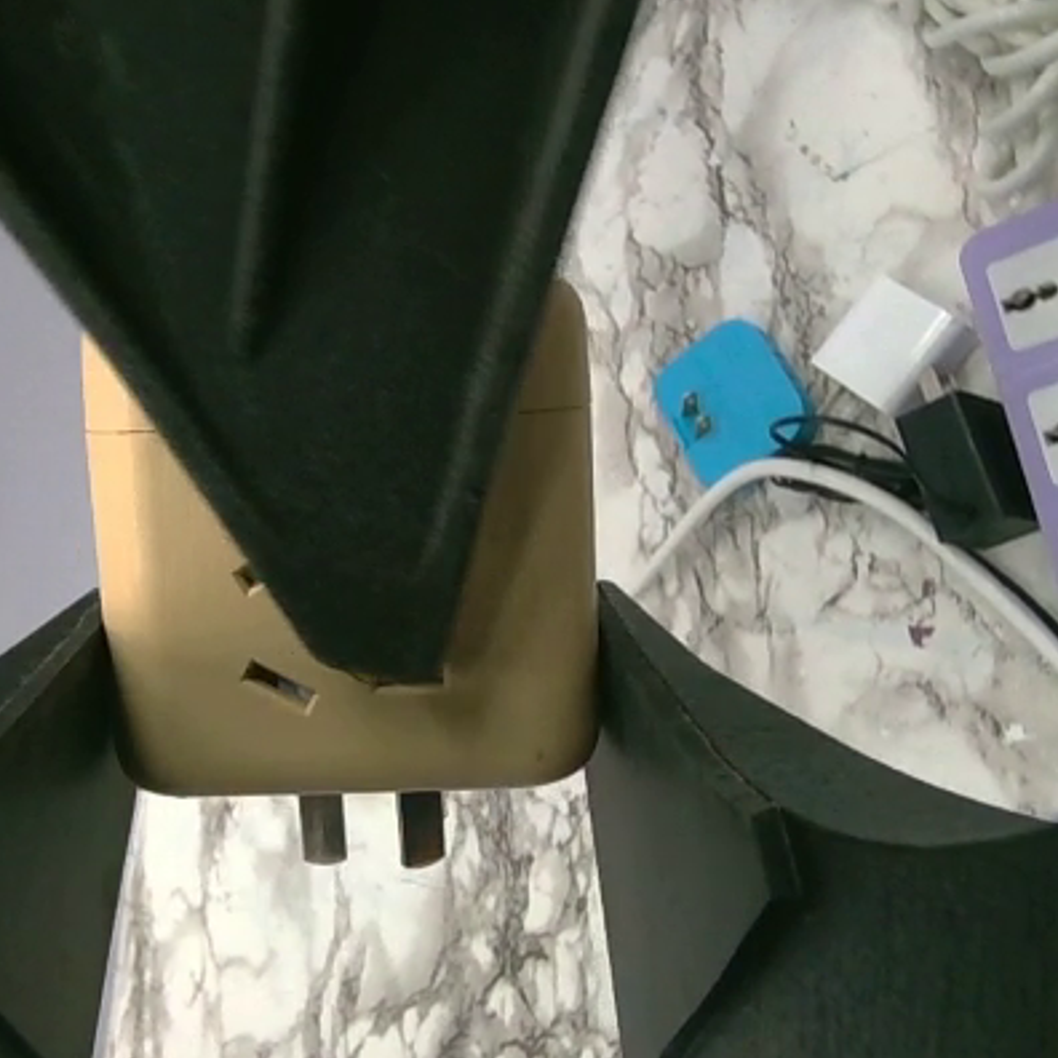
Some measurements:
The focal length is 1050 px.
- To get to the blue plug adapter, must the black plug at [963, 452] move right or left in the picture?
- left
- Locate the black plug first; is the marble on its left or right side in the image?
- left
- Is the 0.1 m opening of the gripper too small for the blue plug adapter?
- no
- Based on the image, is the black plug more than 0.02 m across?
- yes
